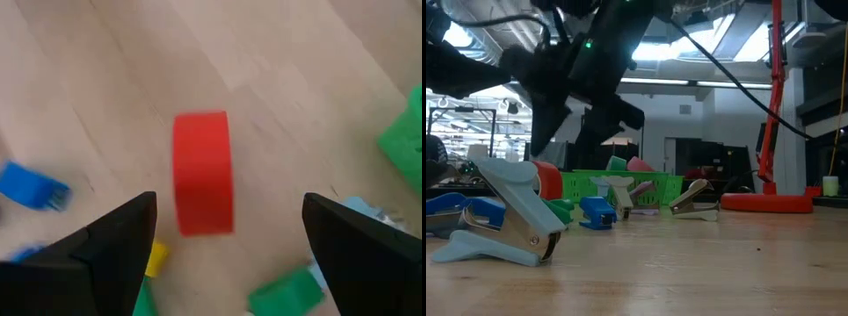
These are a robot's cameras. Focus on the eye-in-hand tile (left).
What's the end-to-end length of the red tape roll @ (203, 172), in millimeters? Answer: I'd guess 56 mm.
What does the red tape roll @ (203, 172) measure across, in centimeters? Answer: Approximately 2.4 cm.
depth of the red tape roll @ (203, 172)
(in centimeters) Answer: I'd estimate 11.7 cm.
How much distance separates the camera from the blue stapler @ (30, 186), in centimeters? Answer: 15.4 cm.
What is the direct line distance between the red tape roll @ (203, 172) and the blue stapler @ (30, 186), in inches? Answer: About 4.0 in.
